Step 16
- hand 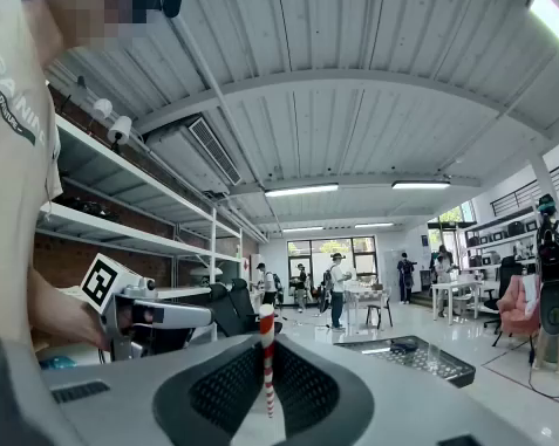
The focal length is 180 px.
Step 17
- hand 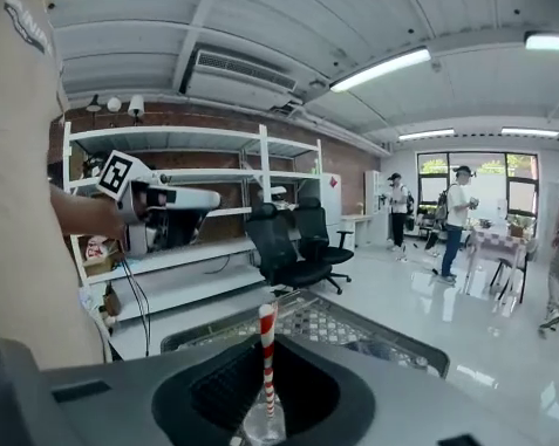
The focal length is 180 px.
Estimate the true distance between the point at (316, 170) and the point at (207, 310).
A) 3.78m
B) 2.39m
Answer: B
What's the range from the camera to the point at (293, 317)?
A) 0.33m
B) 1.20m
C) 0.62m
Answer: C
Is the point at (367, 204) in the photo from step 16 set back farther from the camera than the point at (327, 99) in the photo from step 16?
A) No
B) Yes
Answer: B
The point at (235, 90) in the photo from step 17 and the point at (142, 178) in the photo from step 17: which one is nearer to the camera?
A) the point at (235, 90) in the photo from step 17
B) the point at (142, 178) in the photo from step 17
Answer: B
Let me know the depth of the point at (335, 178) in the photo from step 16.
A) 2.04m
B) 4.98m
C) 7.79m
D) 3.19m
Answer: D
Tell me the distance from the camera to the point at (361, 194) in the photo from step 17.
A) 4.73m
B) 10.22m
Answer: A
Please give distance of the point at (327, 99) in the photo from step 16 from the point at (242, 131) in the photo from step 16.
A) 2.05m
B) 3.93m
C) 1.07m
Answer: C
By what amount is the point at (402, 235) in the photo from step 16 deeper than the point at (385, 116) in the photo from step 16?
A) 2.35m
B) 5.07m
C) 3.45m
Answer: C
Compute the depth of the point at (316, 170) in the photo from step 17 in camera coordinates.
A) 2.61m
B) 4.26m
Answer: A
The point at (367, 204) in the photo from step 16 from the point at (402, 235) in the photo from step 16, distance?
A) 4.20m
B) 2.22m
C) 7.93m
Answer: B
